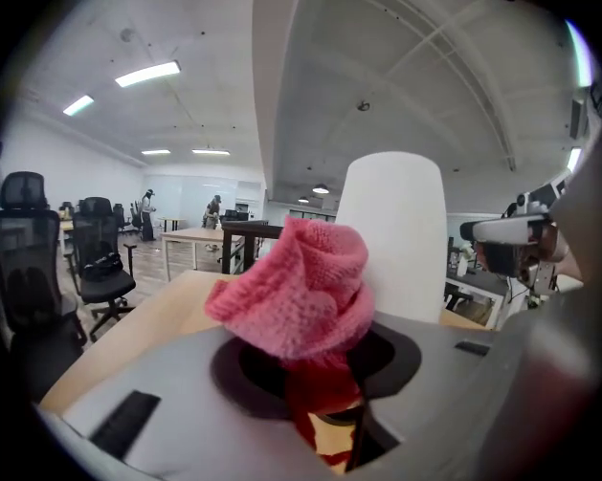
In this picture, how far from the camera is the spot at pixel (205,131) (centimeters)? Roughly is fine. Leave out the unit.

331

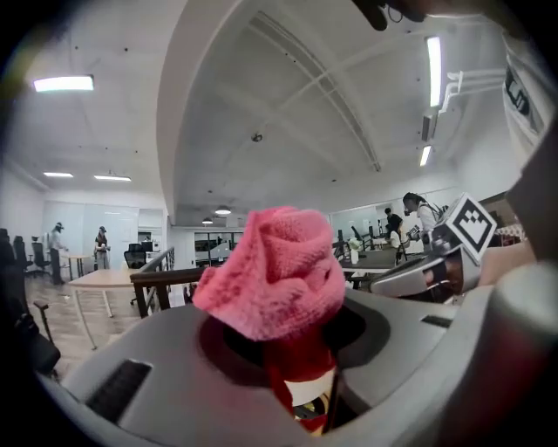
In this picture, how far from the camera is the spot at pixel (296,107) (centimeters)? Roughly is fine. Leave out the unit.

200

